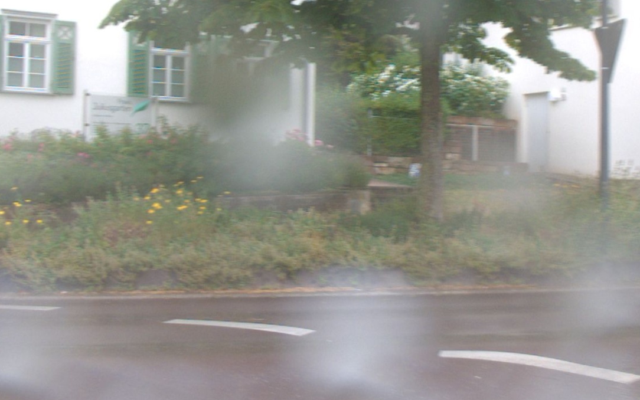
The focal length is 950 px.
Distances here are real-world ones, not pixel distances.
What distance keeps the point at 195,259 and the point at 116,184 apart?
434cm

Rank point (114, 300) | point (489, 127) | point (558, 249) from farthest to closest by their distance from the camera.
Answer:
1. point (489, 127)
2. point (558, 249)
3. point (114, 300)

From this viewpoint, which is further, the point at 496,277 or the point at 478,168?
the point at 478,168

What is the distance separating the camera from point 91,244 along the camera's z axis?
11374 millimetres

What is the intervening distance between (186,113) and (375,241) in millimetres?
8084

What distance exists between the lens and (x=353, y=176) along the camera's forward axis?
57.7 feet

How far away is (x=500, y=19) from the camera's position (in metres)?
12.0

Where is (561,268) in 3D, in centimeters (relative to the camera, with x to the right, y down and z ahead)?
(283, 77, 1116)

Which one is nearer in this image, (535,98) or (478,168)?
(478,168)

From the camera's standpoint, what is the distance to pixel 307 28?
38.2 ft

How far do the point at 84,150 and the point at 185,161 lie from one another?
1661 millimetres

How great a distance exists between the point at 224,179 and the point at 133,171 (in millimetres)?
1612

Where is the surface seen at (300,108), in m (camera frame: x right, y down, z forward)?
(-0.41, -1.82, 19.80)

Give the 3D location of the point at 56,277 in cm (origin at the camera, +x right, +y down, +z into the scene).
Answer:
(-298, 83, 1099)

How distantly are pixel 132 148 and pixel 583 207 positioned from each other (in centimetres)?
748

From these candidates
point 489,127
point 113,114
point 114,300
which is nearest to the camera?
point 114,300

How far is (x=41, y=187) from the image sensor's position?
15.0 metres

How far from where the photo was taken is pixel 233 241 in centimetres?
1183

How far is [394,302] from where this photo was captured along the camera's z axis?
10658mm

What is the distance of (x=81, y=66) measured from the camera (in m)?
17.7

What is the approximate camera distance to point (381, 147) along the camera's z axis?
2289 centimetres

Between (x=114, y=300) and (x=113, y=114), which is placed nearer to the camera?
(x=114, y=300)

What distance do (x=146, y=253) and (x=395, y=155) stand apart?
40.4 feet
